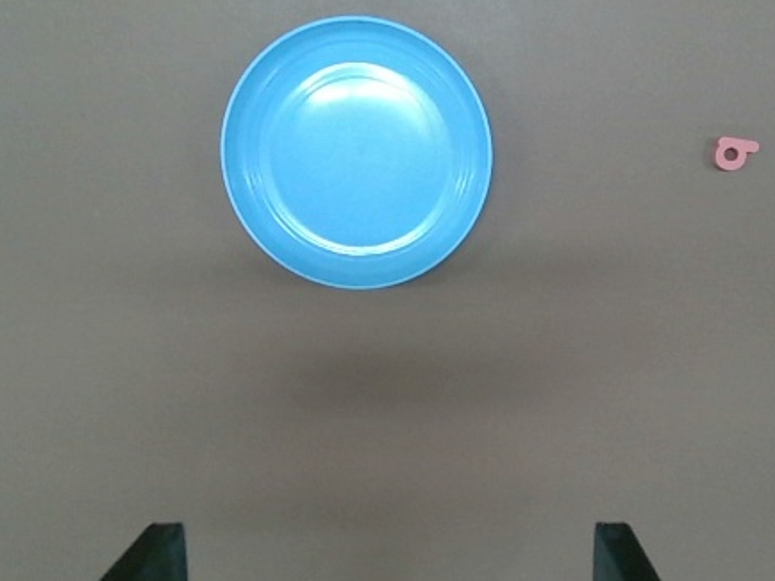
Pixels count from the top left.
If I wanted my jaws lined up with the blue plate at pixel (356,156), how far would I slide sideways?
5.0cm left
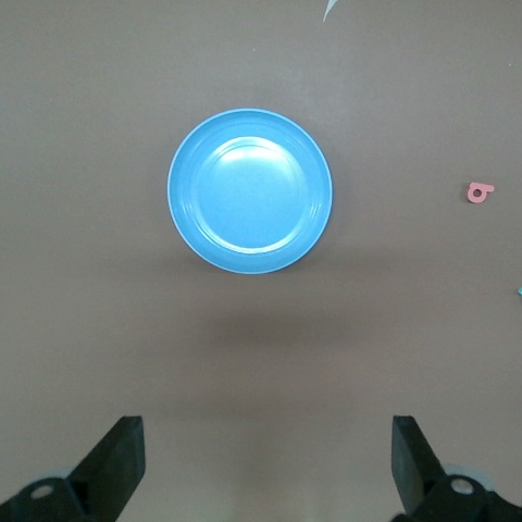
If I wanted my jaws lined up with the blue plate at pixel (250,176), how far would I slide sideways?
4.6cm left
